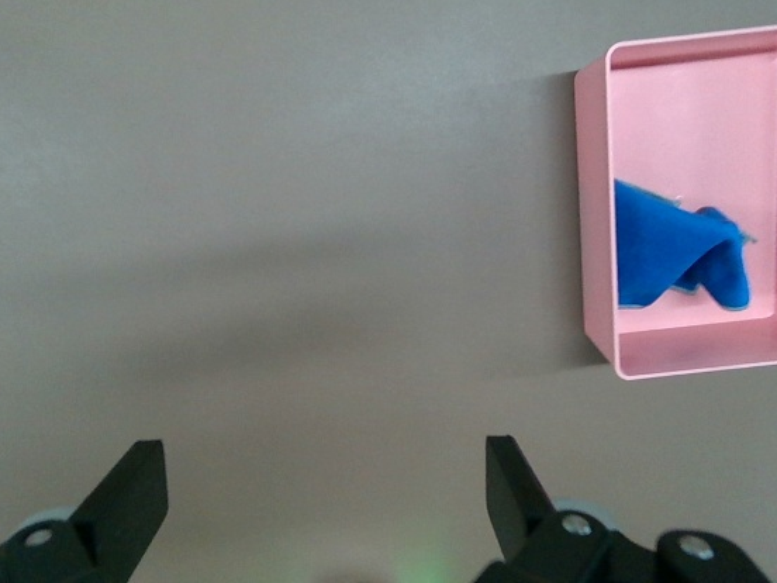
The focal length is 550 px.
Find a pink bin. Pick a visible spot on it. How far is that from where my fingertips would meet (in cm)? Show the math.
Where the fingertips would meet: pixel (327, 445), depth ≈ 16.4 cm
Pink bin: pixel (700, 118), depth ≈ 59.1 cm
Forward = object depth - fingertip depth = 59.1 - 16.4 = 42.7 cm
Right of the fingertips ≈ 38.0 cm
Down from the fingertips ≈ -20.0 cm
Distance = sqrt(forward^2 + right^2 + down^2) = sqrt(42.7^2 + 38.0^2 + (-20.0)^2) = 60.6 cm
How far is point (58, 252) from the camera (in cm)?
61.9
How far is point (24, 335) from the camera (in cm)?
63.6
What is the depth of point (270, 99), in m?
0.589
